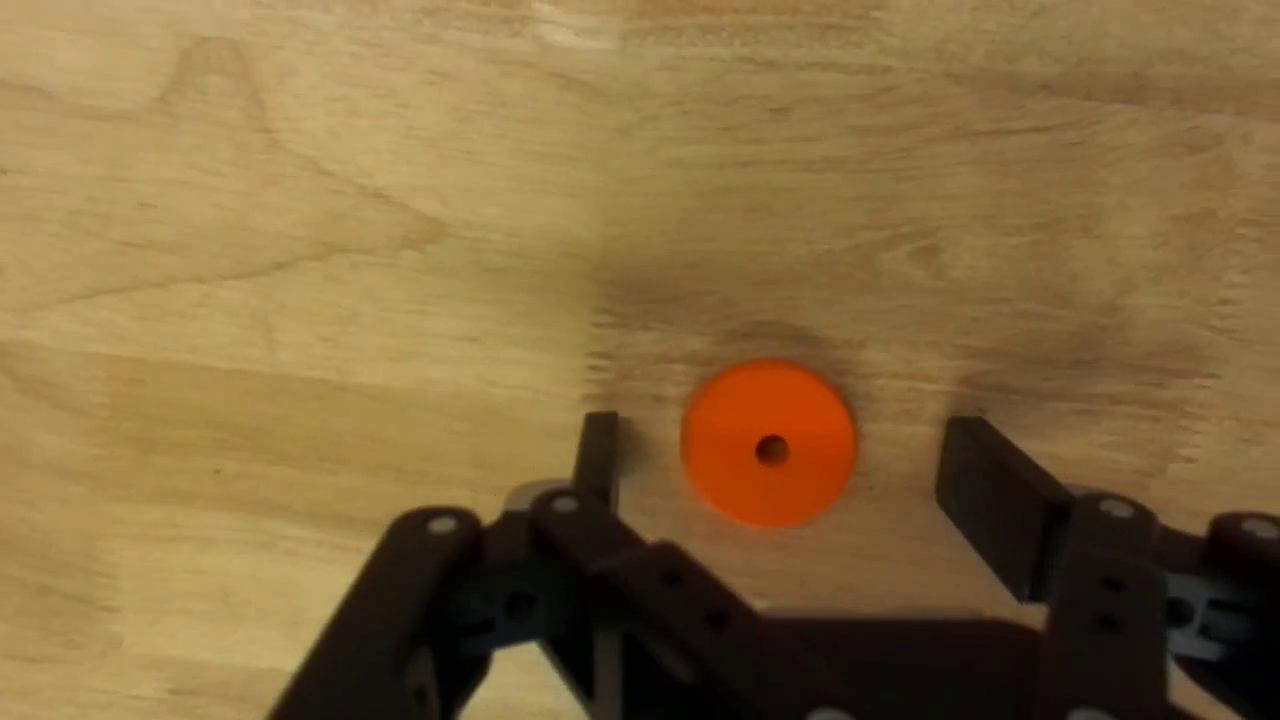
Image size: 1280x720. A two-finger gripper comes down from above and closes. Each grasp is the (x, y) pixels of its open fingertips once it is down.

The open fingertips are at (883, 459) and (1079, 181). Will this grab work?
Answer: No

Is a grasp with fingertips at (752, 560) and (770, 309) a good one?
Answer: Yes

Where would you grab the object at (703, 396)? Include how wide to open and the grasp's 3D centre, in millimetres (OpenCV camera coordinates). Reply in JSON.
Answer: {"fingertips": [[639, 479], [895, 395]], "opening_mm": 59, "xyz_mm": [27, 17, 163]}

